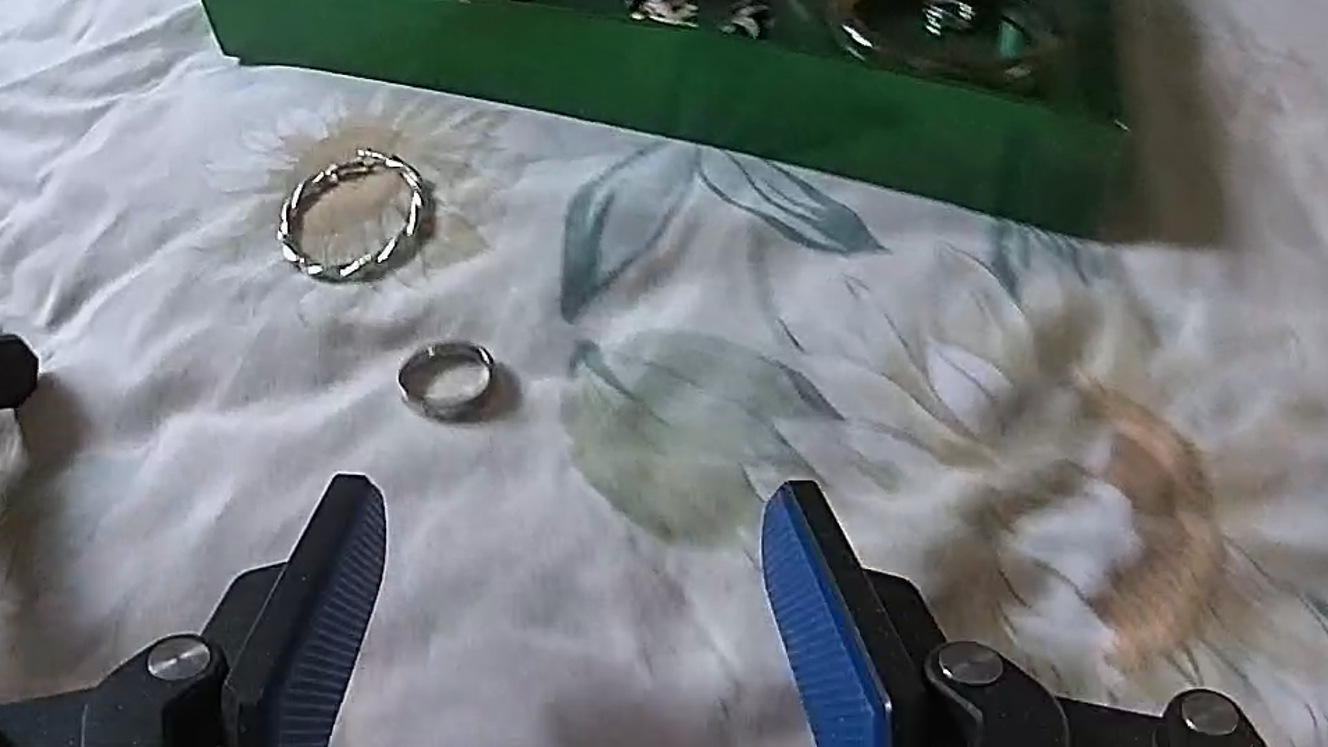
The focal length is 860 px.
Would the green tray @ (1043, 161) be left of centre in a horizontally flipped copy of this image? -> Yes.
Sharing only one half of the picture, left or right, which half would mostly leave out the green tray @ (1043, 161)? -> Left.
